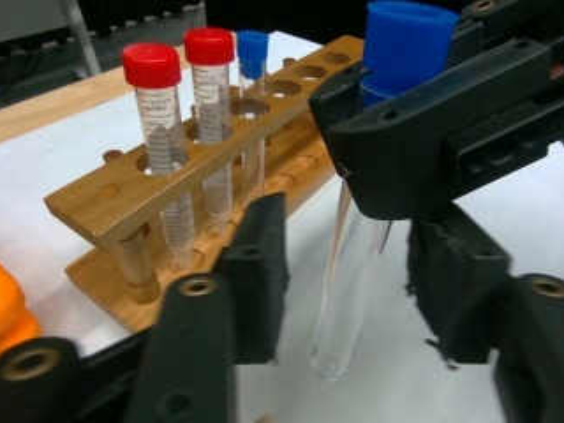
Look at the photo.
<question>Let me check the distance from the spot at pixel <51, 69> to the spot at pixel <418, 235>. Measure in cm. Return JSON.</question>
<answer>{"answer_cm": 213.6}</answer>
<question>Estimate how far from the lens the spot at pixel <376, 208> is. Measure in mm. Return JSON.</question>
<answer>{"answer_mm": 78}</answer>
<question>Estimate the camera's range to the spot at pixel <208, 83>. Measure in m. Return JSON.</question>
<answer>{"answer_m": 0.173}</answer>
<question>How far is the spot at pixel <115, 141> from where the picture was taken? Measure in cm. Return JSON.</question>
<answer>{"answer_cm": 33.7}</answer>
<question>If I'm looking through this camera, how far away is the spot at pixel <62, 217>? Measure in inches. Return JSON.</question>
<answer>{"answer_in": 6.2}</answer>
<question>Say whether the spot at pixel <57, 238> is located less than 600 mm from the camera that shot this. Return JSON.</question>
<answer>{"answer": true}</answer>
